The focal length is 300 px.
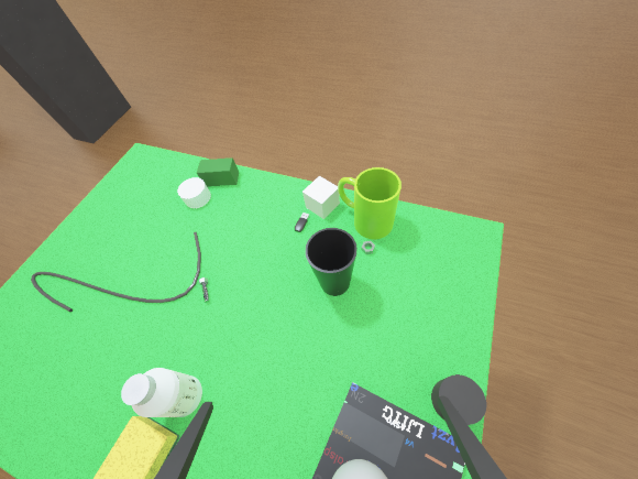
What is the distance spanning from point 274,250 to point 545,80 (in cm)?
218.7

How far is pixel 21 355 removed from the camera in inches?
17.74

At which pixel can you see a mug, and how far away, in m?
(369,211), 0.438 m

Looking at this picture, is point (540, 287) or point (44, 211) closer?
point (540, 287)

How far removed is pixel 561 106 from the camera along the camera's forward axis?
1.697 m

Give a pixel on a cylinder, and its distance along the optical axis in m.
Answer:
(461, 398), 0.331 m

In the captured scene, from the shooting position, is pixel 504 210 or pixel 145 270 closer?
pixel 145 270

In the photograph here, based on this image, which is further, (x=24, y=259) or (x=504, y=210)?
(x=24, y=259)

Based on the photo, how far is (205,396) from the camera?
0.394 m

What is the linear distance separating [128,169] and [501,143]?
5.621ft

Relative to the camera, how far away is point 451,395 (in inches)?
13.12

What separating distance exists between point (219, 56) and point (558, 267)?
2.628 metres

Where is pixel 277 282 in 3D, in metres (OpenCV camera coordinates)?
(-0.067, 0.070, 0.473)

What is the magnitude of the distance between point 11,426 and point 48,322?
0.147 metres

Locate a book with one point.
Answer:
(396, 449)

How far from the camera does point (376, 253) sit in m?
0.483

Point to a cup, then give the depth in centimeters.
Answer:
(332,257), 44.3 centimeters

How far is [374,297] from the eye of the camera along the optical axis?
444mm

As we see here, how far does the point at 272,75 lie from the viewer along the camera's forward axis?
216.1 cm

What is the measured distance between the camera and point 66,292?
0.502 metres

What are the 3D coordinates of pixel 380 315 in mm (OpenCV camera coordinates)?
(89, 112, 429)

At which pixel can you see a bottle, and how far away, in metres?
(162, 393), 0.323 metres

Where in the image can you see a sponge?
(131,466)
